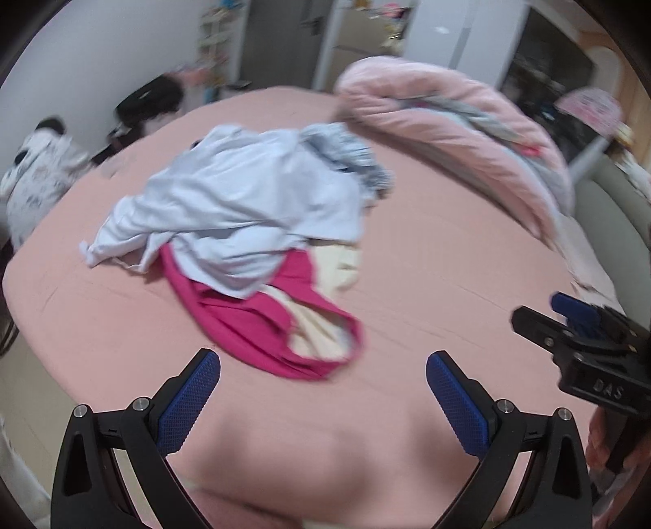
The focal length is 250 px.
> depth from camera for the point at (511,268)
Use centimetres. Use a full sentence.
The point at (511,268) sits 45.1 cm from the camera.
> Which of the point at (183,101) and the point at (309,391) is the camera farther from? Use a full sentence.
For the point at (183,101) versus the point at (309,391), the deeper object is the point at (183,101).
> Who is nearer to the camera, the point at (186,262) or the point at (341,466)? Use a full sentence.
The nearer to the camera, of the point at (186,262) and the point at (341,466), is the point at (341,466).
